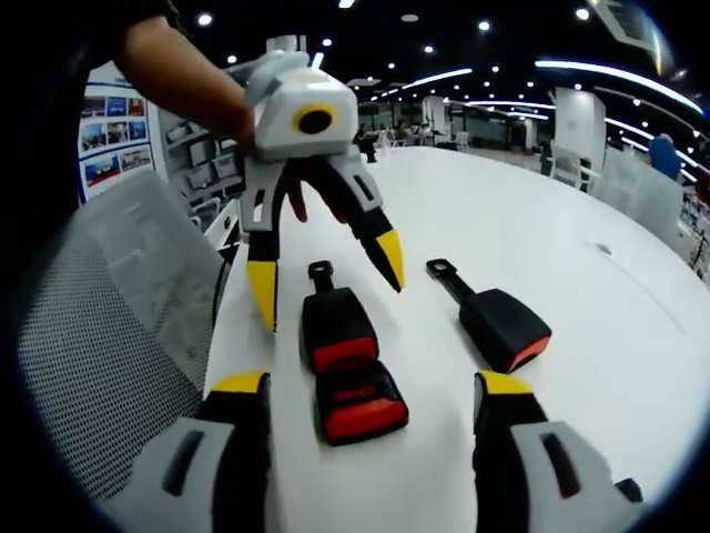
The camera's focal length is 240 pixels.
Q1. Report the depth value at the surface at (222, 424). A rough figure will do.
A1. 3 inches

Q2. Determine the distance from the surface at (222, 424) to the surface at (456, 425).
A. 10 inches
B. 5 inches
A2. B

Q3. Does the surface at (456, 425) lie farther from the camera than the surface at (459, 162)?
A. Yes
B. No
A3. B

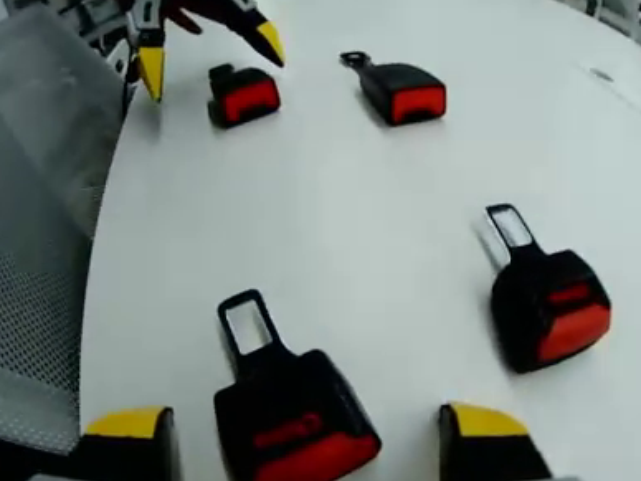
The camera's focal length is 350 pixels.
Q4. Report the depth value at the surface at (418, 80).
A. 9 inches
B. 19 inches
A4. A

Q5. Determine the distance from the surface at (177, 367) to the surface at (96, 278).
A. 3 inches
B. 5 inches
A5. A

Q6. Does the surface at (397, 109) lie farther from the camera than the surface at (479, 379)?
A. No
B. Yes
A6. B

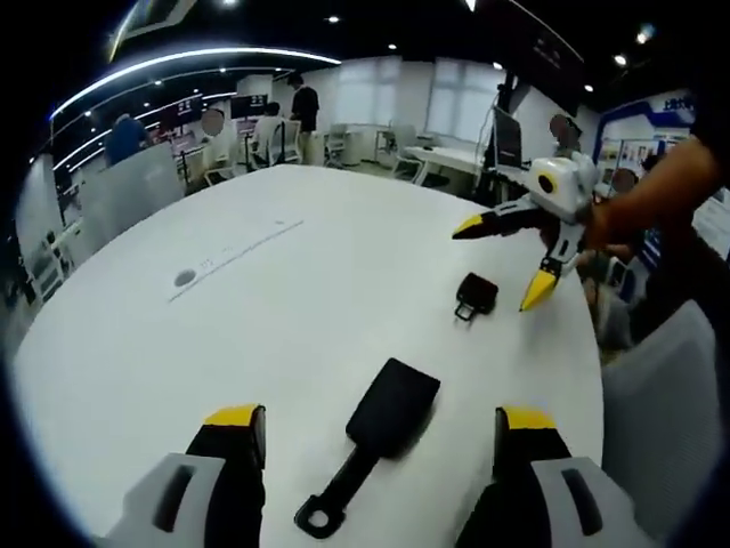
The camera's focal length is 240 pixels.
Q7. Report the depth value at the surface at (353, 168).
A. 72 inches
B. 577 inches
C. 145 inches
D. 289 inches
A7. C

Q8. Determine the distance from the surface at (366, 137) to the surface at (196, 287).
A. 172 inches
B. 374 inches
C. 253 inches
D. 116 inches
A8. A

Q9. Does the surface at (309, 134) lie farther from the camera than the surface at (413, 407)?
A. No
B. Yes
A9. B

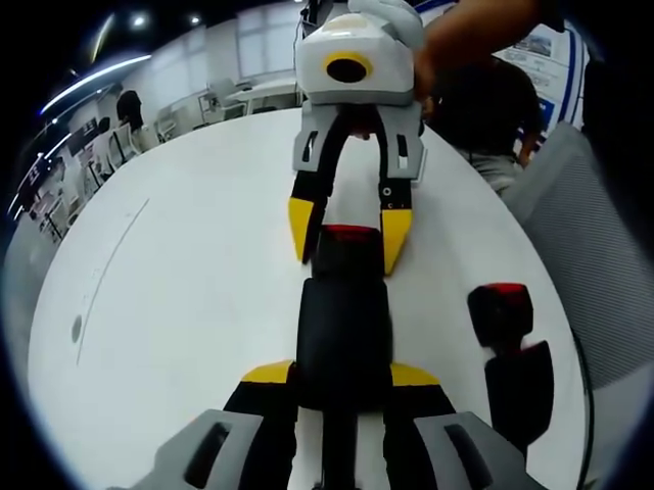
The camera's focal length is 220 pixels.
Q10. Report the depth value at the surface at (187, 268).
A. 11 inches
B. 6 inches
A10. B

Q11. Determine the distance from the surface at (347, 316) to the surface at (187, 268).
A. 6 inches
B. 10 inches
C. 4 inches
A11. A

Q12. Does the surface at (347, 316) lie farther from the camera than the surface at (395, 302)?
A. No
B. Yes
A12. A

